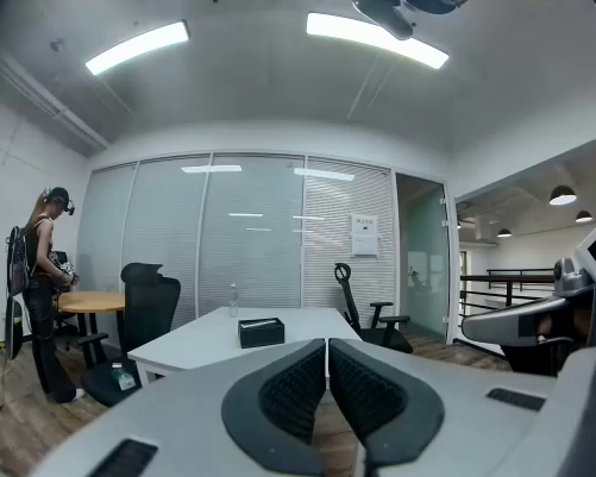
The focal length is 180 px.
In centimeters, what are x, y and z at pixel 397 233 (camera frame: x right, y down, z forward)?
(114.7, -7.2, 188.1)

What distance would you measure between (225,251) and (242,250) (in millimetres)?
176

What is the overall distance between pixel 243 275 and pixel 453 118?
373.9cm

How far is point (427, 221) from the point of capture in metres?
2.212

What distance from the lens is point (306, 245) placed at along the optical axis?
6.043 ft

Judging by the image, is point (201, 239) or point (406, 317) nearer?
point (406, 317)

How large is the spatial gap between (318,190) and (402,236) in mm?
1545

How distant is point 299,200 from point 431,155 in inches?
81.69

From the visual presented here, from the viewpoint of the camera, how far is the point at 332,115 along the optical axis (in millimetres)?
2117

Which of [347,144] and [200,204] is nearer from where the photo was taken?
[200,204]

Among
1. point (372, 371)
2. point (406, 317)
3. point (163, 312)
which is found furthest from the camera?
point (406, 317)

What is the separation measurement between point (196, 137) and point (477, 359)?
4.267 metres

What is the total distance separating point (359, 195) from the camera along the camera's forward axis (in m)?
1.953

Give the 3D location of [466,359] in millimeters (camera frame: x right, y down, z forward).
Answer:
(1856, 1346, 1208)

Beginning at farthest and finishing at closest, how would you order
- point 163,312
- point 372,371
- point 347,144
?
point 347,144
point 163,312
point 372,371

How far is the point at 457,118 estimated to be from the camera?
1.905m

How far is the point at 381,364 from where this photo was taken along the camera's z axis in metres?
0.068

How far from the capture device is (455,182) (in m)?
2.009

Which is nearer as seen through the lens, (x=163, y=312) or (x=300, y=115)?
(x=163, y=312)

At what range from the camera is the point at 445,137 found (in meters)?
2.149

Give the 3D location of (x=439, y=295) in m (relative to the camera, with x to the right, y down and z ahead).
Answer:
(1.927, 0.764, 1.928)

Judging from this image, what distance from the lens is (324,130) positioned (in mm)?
2085

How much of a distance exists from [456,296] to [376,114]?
2.751m
